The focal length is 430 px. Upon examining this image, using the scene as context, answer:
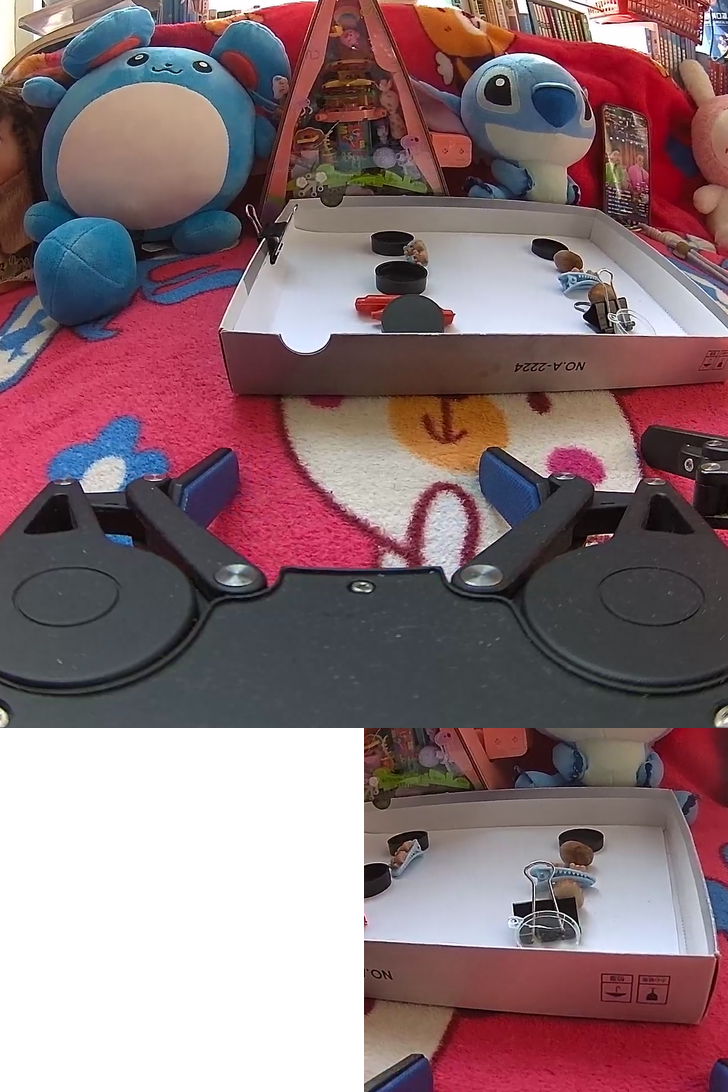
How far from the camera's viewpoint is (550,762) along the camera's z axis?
0.388 meters

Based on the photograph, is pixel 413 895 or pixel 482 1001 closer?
pixel 482 1001

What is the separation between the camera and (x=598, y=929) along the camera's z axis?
0.761 feet

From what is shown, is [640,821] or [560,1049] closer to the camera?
[560,1049]

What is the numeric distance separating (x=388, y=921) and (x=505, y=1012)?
0.110 meters

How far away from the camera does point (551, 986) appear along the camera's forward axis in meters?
0.169

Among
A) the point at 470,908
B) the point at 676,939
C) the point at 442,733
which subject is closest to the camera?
the point at 676,939

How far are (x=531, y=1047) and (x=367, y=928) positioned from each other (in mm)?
136

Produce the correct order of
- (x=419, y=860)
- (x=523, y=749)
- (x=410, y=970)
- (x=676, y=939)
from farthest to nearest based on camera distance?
1. (x=523, y=749)
2. (x=419, y=860)
3. (x=676, y=939)
4. (x=410, y=970)

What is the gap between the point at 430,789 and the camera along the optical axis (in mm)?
388

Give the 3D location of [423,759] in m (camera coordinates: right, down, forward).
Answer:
(-0.114, -0.140, 0.380)

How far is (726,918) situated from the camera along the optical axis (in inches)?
9.25

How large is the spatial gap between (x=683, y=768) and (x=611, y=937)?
0.928 feet

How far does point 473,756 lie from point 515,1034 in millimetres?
277

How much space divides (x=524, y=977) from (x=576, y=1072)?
0.137ft

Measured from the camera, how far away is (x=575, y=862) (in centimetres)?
29.1

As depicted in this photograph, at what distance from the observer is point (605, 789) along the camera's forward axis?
13.69 inches

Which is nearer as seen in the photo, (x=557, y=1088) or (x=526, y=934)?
(x=557, y=1088)

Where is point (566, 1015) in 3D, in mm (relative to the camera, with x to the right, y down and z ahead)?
(8, 43, 176)

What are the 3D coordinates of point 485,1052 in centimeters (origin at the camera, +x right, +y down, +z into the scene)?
(-2.4, 5.6, 16.5)

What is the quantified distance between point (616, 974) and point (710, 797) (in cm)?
33.3

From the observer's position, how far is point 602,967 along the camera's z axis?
160 millimetres

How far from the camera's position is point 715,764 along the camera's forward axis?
16.47 inches
